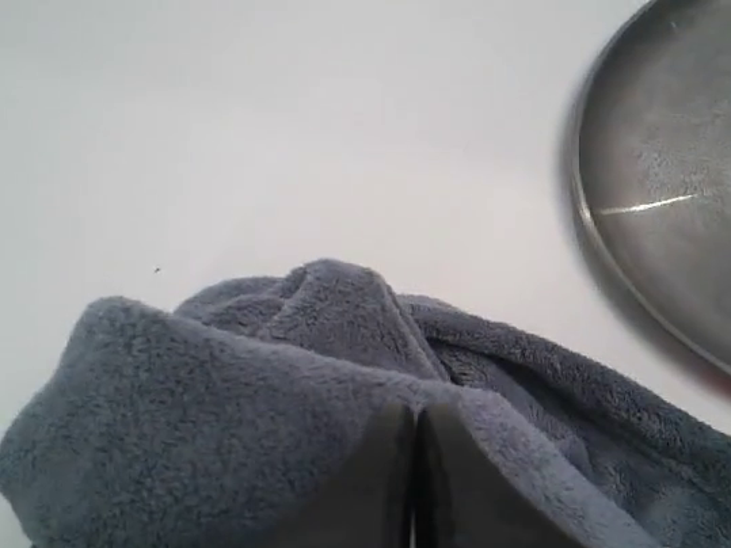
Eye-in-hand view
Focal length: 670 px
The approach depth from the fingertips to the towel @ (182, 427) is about 3.5 cm.
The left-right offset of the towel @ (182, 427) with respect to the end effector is 5.3 cm left.
